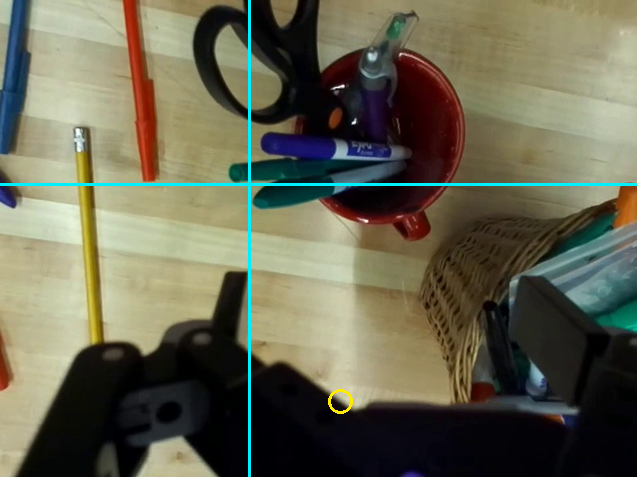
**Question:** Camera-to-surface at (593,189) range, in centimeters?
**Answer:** Approx. 36.8 centimetres

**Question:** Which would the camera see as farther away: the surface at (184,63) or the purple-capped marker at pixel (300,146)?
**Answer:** The surface at (184,63)

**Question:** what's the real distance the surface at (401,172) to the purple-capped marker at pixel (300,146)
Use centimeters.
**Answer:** Approx. 11.1 centimetres

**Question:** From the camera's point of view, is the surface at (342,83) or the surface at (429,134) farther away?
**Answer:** The surface at (429,134)

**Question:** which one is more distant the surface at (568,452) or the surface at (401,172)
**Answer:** The surface at (401,172)

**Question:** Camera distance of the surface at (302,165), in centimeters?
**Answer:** Approx. 23.2 centimetres

